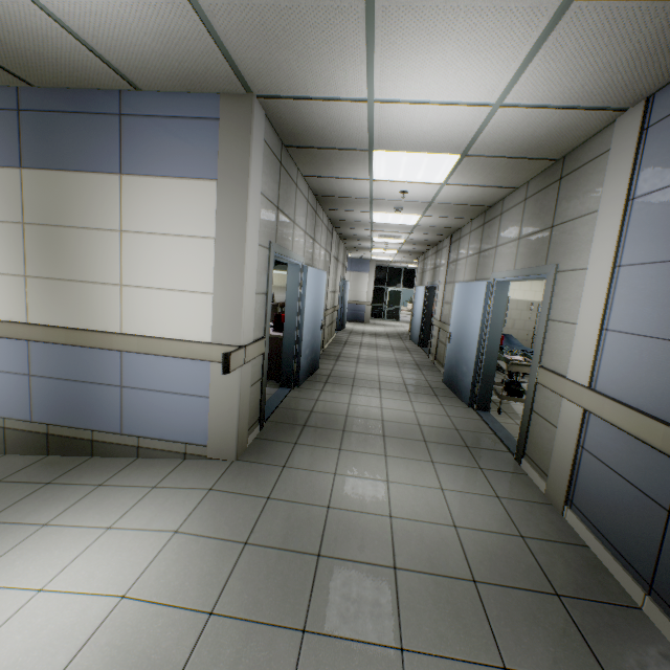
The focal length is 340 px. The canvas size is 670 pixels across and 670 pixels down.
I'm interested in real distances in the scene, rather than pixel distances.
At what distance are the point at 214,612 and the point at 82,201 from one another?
3.48 metres

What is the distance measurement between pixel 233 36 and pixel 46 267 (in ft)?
8.94

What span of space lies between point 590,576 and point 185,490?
9.95 ft

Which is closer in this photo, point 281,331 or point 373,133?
point 373,133

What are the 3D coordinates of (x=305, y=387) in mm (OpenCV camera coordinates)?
(-515, 912, 5781)

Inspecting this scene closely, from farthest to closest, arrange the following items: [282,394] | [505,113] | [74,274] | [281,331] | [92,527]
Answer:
1. [281,331]
2. [282,394]
3. [74,274]
4. [505,113]
5. [92,527]

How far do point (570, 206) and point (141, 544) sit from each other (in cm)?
456

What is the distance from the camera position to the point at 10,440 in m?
3.53

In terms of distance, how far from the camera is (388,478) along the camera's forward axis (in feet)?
10.5

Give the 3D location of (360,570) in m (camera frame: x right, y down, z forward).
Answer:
(0.16, 1.50, 2.13)

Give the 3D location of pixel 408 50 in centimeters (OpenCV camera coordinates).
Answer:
(47, -181, 214)

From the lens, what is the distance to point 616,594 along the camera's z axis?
6.97 ft

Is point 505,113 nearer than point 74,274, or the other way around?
point 505,113

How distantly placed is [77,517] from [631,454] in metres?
3.95

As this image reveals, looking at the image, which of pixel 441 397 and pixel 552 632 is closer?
pixel 552 632

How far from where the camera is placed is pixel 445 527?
2.60 metres

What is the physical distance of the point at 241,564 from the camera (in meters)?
2.09

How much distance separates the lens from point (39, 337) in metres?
3.29

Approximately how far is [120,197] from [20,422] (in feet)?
8.44

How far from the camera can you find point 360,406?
510cm

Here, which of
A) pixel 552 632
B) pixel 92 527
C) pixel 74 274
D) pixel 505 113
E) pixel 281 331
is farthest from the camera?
pixel 281 331

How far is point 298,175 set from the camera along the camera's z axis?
4648mm

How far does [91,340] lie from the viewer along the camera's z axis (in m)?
3.24
